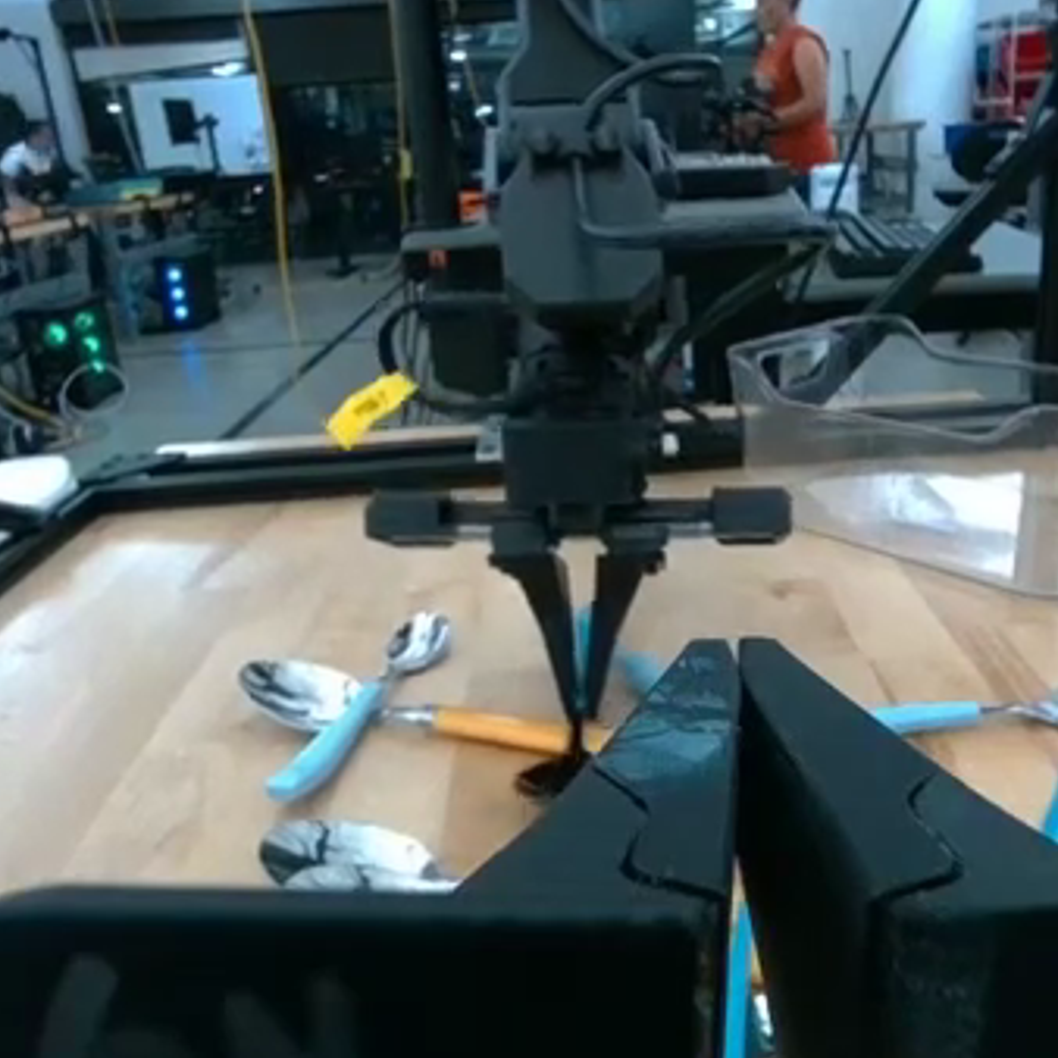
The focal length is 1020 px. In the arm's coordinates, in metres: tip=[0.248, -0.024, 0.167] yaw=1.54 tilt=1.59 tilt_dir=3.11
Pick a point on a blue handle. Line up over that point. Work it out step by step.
Blue handle: at (302, 777)
Going straight down, the gripper lands: below the picture
Error right in the picture ≈ -0.156 m
Error up in the picture ≈ 0.249 m
Picture right, in the arm's axes = (cos(yaw), sin(yaw)) = (cos(1.54), sin(1.54)) = (0.031, 1.000)
Picture up, in the arm's axes = (-sin(yaw), cos(yaw)) = (-1.000, 0.031)
Move = error right · picture right + error up · picture up = -0.156 · (0.031, 1.000) + 0.249 · (-1.000, 0.031) = (-0.254, -0.148) m
Goal = tip + move = (0.248, -0.024) + (-0.254, -0.148) = (-0.006, -0.172) m
Distance to move = √((-0.254)² + (-0.148)²) = 0.294 m
Lined up before the move (within 0.02 m)? 0.294 ≥ 0.02, so no
